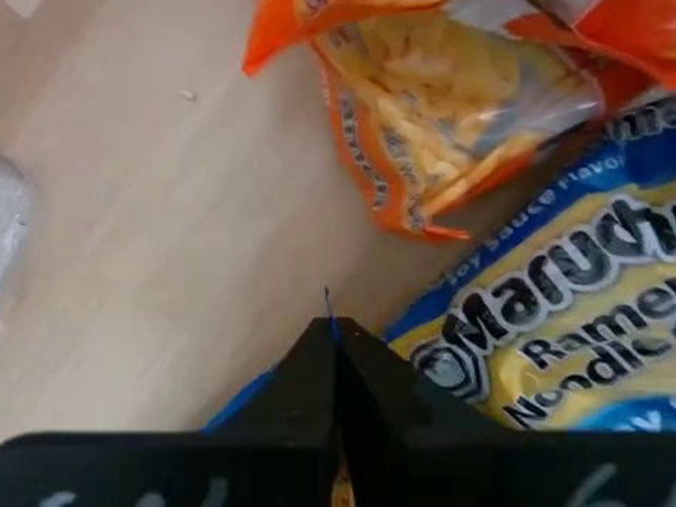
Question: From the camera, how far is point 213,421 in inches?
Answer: 5.8

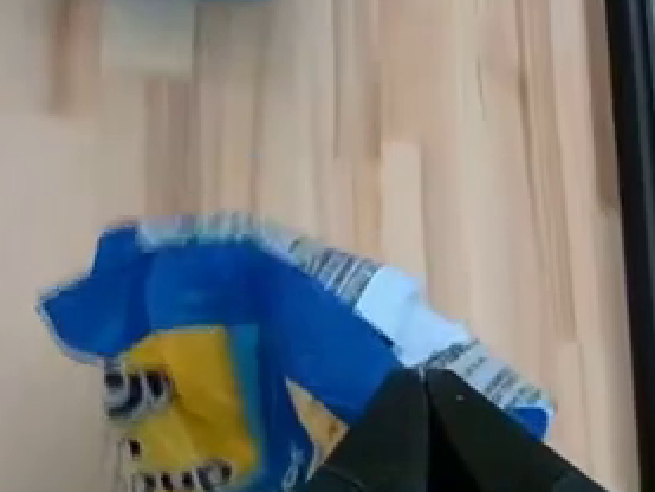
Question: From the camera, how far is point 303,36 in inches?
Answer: 15.4

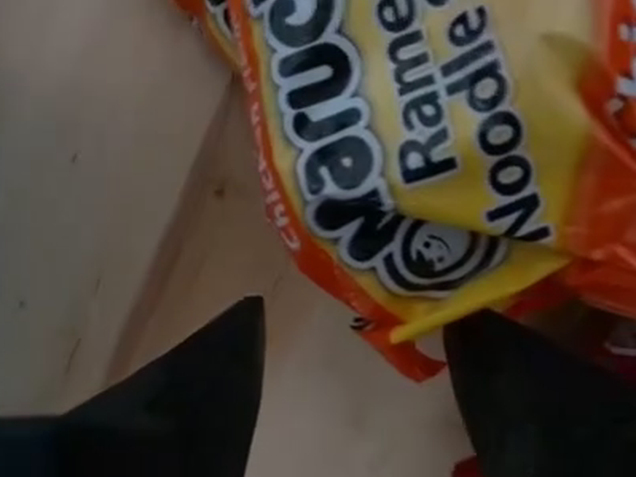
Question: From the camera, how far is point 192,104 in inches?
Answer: 5.1

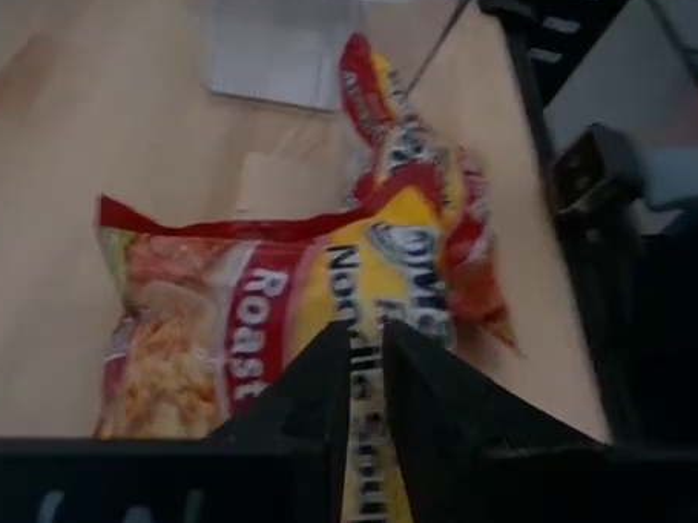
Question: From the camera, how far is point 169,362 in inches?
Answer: 4.5

